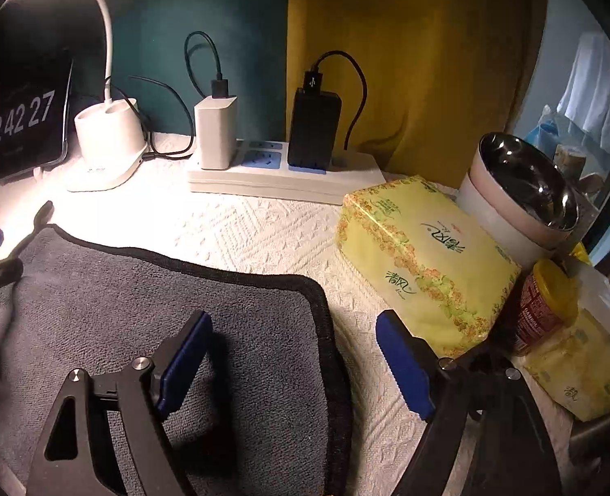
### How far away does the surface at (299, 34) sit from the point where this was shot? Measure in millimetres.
That's 185 mm.

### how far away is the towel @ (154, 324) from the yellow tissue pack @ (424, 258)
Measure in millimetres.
Roughly 156 mm in a straight line.

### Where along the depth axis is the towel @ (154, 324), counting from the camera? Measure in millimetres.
Approximately 120 mm.

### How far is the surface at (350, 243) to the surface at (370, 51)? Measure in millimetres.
approx 189 mm

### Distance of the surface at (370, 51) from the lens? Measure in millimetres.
181 mm, roughly.

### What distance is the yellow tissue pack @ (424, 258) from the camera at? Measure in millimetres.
It's about 130 mm away.

